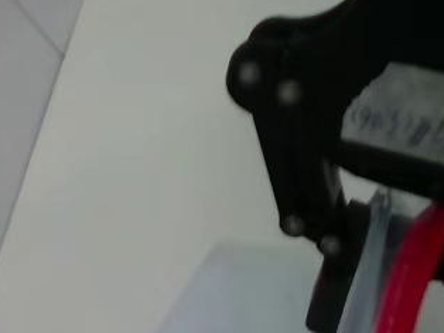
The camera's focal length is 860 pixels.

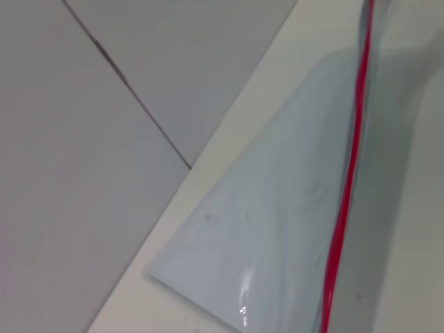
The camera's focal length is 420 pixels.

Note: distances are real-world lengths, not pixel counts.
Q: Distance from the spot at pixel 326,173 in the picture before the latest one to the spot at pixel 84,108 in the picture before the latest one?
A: A string stretched from the spot at pixel 84,108 in the picture before the latest one to the spot at pixel 326,173 in the picture before the latest one would measure 40.7 centimetres.
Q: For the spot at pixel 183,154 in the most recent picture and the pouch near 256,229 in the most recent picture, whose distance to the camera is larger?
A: From the camera's viewpoint, the farther of the spot at pixel 183,154 in the most recent picture and the pouch near 256,229 in the most recent picture is the spot at pixel 183,154 in the most recent picture.
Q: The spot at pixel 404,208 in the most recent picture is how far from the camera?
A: From where the picture was taken, the spot at pixel 404,208 in the most recent picture is about 37.0 centimetres away.
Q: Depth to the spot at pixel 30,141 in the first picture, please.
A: The estimated depth of the spot at pixel 30,141 in the first picture from the camera is 55.8 centimetres.
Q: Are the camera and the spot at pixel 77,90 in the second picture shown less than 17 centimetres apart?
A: no
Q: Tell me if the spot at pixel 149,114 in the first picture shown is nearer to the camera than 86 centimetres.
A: yes
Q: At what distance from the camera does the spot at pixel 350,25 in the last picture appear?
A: Seen from the camera, the spot at pixel 350,25 in the last picture lies at a depth of 52.0 centimetres.
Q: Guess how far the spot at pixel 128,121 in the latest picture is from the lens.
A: Looking through the camera, the spot at pixel 128,121 in the latest picture is about 41.8 centimetres away.
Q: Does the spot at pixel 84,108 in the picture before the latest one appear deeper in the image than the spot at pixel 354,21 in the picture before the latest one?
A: yes
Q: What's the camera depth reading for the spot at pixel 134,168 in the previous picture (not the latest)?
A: The camera sees the spot at pixel 134,168 in the previous picture (not the latest) at a depth of 47.3 centimetres.
